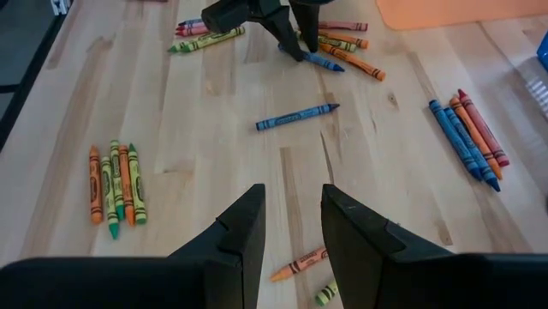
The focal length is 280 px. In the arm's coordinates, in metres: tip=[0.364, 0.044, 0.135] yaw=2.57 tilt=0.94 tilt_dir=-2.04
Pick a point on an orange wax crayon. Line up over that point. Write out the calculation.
Orange wax crayon: pixel (317, 256)
Spot straight below the gripper: (309, 267)
Gap right in the image ≈ 0.008 m
Gap up in the image ≈ 0.008 m
Image right, in the arm's axes = (cos(yaw), sin(yaw)) = (cos(2.57), sin(2.57)) = (-0.841, 0.541)
Image up, in the arm's axes = (-sin(yaw), cos(yaw)) = (-0.541, -0.841)
Move = gap right × image right + gap up × image up = 0.008 × (-0.841, 0.541) + 0.008 × (-0.541, -0.841) = (-0.011, -0.002) m
New position = tip + move = (0.364, 0.044) + (-0.011, -0.002) = (0.353, 0.042) m
Distance to move = √((-0.011)² + (-0.002)²) = 0.011 m
Lined up before moving (within 0.02 m)? 0.011 < 0.02, so yes
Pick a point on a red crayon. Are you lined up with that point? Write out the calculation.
Red crayon: pixel (485, 133)
Spot straight below the gripper: (309, 267)
Gap right in the image ≈ 0.174 m
Gap up in the image ≈ 0.116 m
Image right, in the arm's axes = (cos(yaw), sin(yaw)) = (cos(2.57), sin(2.57)) = (-0.841, 0.541)
Image up, in the arm's axes = (-sin(yaw), cos(yaw)) = (-0.541, -0.841)
Move = gap right × image right + gap up × image up = 0.174 × (-0.841, 0.541) + 0.116 × (-0.541, -0.841) = (-0.209, -0.003) m
New position = tip + move = (0.364, 0.044) + (-0.209, -0.003) = (0.155, 0.041) m
Distance to move = √((-0.209)² + (-0.003)²) = 0.209 m
Lined up (within 0.02 m)? 0.209 ≥ 0.02, so no
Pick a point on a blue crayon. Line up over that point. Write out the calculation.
Blue crayon: pixel (473, 167)
Spot straight below the gripper: (309, 267)
Gap right in the image ≈ 0.151 m
Gap up in the image ≈ 0.081 m
Image right, in the arm's axes = (cos(yaw), sin(yaw)) = (cos(2.57), sin(2.57)) = (-0.841, 0.541)
Image up, in the arm's axes = (-sin(yaw), cos(yaw)) = (-0.541, -0.841)
Move = gap right × image right + gap up × image up = 0.151 × (-0.841, 0.541) + 0.081 × (-0.541, -0.841) = (-0.171, 0.014) m
New position = tip + move = (0.364, 0.044) + (-0.171, 0.014) = (0.193, 0.058) m
Distance to move = √((-0.171)² + 0.014²) = 0.172 m
Lined up before moving (within 0.02 m)? 0.172 ≥ 0.02, so no
